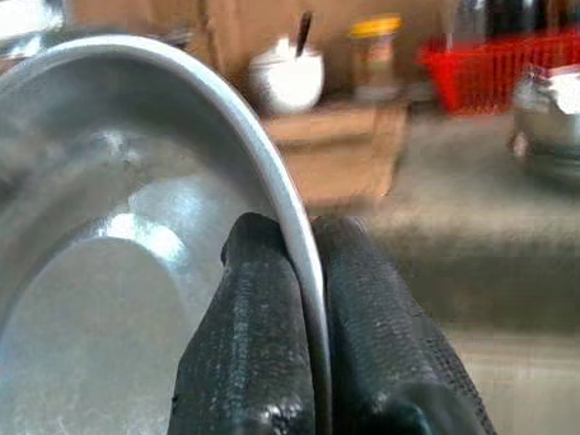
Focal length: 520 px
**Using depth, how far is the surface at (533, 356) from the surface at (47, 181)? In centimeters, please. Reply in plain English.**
A straight line from the surface at (533, 356) to the surface at (47, 181) would be 33.5 centimetres long.

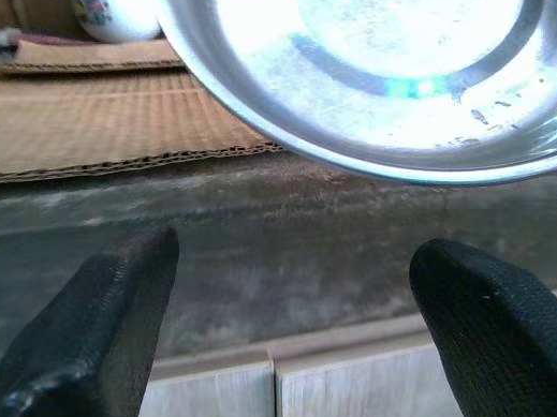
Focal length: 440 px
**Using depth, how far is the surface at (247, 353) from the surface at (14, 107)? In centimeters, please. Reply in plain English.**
A straight line from the surface at (247, 353) to the surface at (14, 107) would be 22.2 centimetres long.

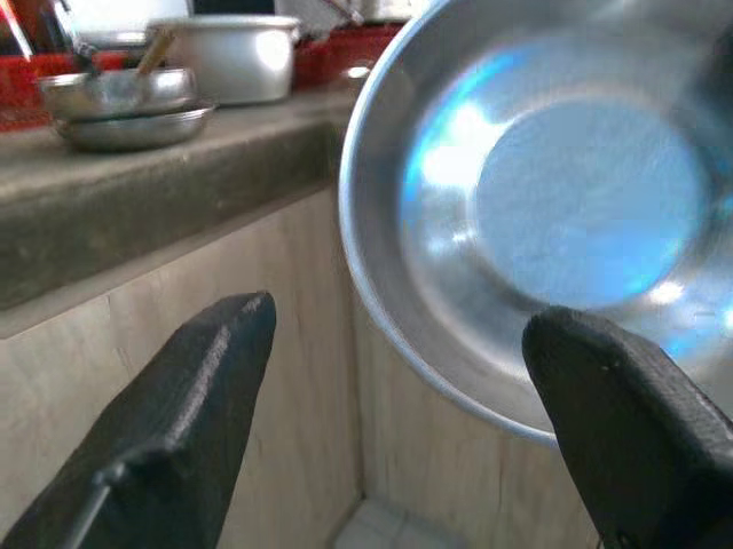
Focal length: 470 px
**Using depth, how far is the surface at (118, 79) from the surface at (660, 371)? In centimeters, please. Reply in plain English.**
A straight line from the surface at (118, 79) to the surface at (660, 371) would be 48.4 centimetres long.

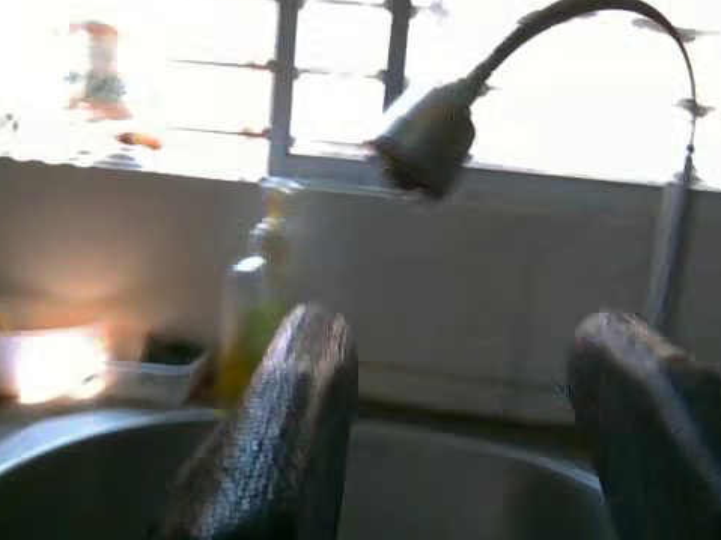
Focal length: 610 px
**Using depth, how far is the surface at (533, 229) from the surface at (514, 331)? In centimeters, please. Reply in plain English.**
A straight line from the surface at (533, 229) to the surface at (514, 331) would be 8.9 centimetres long.

